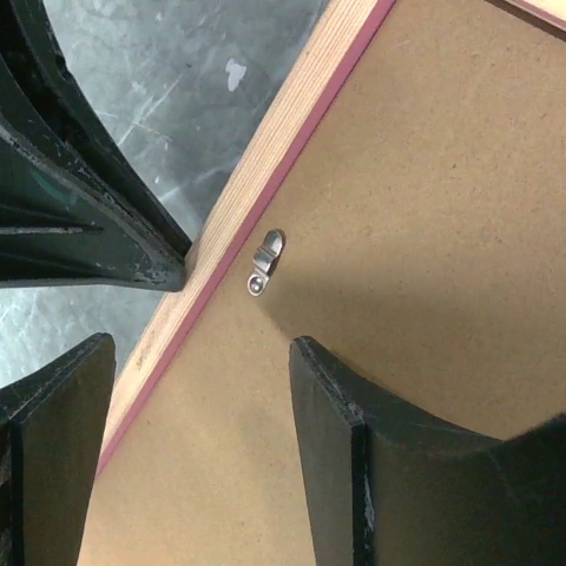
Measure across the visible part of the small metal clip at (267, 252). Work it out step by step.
Real size: about 2.4 cm
Edges: (252, 294), (276, 229)
Size in the image = sqrt((276 - 252)^2 + (294 - 229)^2) = 69 px
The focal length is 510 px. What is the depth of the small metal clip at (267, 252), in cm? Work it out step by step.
Depth = focal length * real size / size in the image = 510 * 2.4 / 69 = 17.7 cm
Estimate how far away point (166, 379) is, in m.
0.212
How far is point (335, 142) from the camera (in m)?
0.149
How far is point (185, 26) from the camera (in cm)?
22.0
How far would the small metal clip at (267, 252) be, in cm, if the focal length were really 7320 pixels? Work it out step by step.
Depth = focal length * real size / size in the image = 7320 * 2.4 / 69 = 254.6 cm
